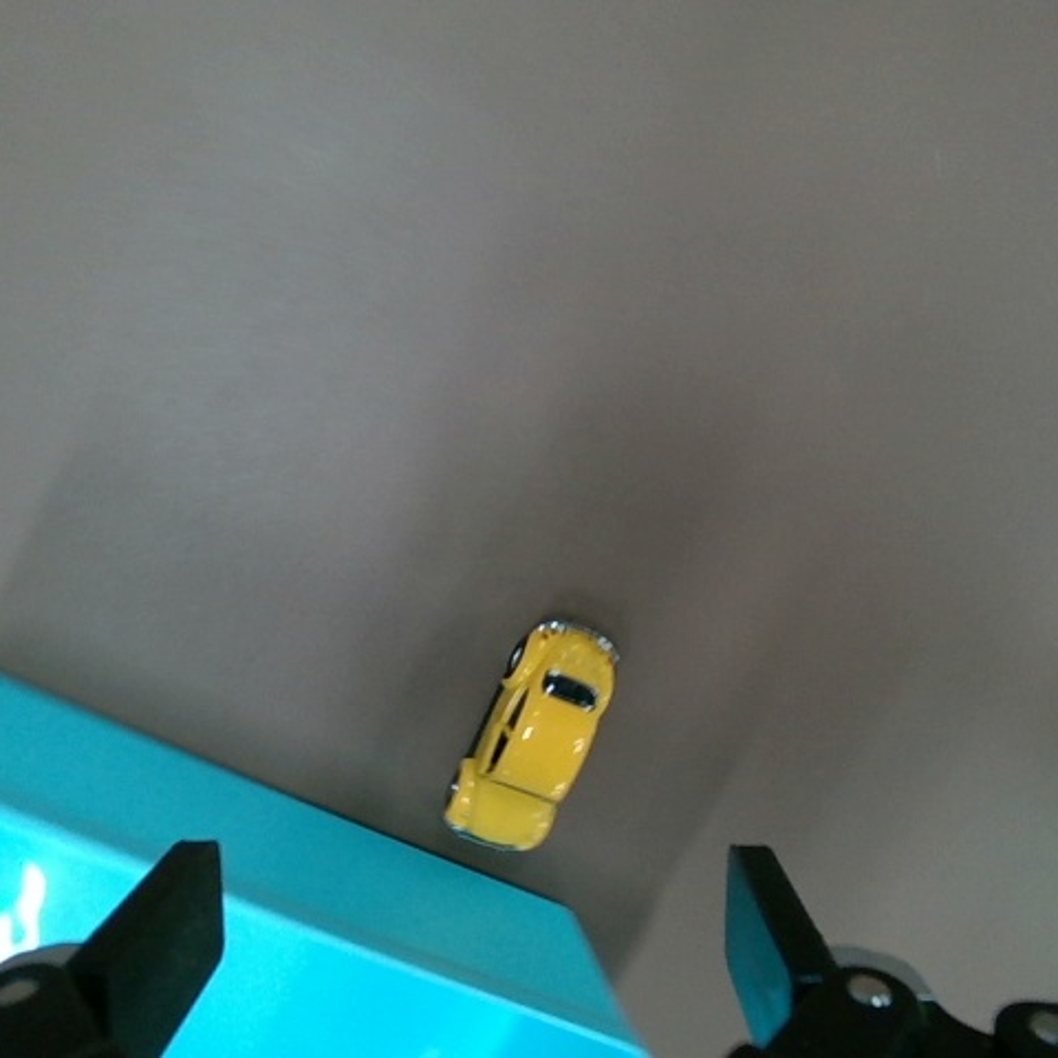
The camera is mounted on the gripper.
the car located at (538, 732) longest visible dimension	10.6 centimetres
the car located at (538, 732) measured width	4.7 centimetres
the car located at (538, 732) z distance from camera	36.4 centimetres
